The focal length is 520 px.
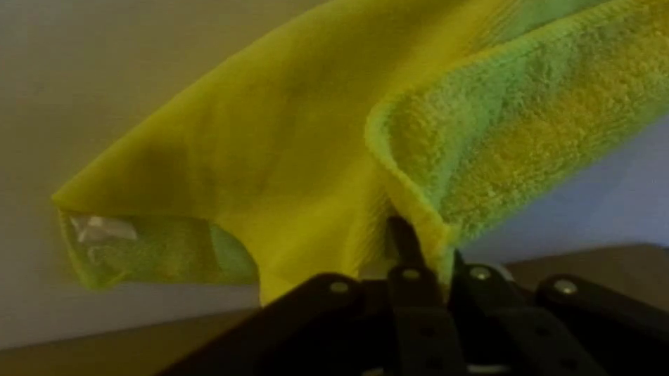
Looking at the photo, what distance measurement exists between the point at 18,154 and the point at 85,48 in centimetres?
7.4

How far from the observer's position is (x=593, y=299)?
0.12 m

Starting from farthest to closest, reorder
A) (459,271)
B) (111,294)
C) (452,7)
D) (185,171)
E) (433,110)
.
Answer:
(111,294)
(185,171)
(452,7)
(433,110)
(459,271)

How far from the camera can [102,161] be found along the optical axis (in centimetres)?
24.6

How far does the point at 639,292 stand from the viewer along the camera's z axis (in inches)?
10.70

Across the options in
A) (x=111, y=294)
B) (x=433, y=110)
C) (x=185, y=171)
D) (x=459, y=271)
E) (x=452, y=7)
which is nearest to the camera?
(x=459, y=271)

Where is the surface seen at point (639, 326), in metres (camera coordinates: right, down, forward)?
(0.062, 0.028, 0.107)

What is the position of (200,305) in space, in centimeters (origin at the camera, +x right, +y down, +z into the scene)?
(-8.4, 7.3, 32.0)

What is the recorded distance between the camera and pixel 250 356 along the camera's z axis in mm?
96

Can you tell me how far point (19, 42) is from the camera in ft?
0.78

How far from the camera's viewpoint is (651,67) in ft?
0.55

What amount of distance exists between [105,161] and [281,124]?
9.3 cm

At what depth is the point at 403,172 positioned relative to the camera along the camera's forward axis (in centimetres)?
15.2

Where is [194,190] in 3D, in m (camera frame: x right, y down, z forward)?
(-0.067, 0.001, 0.244)

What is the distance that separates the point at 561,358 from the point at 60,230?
28.0 cm

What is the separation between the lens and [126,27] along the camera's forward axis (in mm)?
234

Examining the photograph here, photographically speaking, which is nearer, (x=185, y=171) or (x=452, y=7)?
(x=452, y=7)

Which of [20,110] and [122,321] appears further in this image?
[122,321]

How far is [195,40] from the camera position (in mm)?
237

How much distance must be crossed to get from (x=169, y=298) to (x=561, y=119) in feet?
0.81

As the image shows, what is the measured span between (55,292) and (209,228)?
0.12 meters

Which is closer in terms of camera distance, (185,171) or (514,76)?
(514,76)
